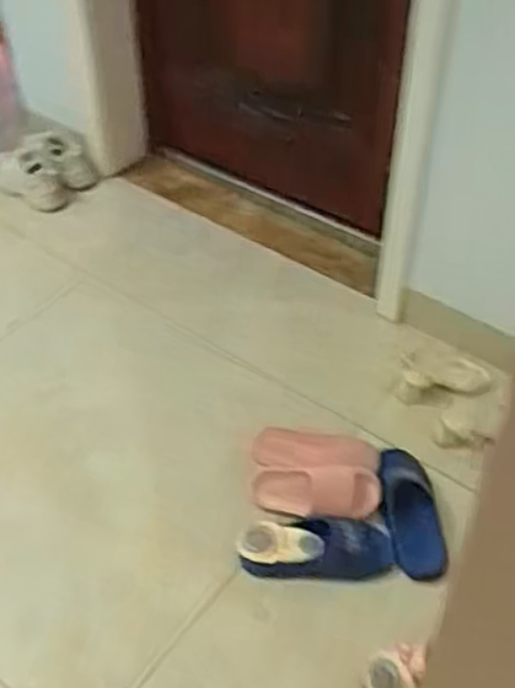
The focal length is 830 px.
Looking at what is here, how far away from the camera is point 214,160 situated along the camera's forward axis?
236.5 centimetres

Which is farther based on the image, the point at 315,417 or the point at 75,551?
the point at 315,417

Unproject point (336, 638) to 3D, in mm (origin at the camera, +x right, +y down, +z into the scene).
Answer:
(131, 486, 1412)

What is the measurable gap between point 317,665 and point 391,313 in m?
0.80

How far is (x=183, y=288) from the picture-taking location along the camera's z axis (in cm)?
207.0

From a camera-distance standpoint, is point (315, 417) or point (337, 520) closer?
point (337, 520)

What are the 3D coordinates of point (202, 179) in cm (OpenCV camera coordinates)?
(-15.7, -46.4, 232.2)

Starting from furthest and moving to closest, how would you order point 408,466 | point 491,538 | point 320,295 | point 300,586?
point 320,295 > point 408,466 > point 300,586 > point 491,538

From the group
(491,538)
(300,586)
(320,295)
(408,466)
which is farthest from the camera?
(320,295)

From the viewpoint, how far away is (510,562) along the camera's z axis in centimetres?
126.9

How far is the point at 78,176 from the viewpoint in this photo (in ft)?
7.52

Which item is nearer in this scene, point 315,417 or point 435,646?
point 435,646

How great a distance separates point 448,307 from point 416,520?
0.47m

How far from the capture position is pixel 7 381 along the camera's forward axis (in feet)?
6.28

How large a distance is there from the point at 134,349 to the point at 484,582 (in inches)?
38.48

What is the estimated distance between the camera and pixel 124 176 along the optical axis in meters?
2.43

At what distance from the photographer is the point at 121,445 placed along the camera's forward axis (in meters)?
1.72

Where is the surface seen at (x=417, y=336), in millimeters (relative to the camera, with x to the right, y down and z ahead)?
(360, -19, 1866)

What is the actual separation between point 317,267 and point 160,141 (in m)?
0.72

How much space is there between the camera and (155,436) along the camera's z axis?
1.72 metres

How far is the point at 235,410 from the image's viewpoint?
1739 millimetres

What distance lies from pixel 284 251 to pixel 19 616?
3.527ft

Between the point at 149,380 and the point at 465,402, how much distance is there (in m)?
0.69
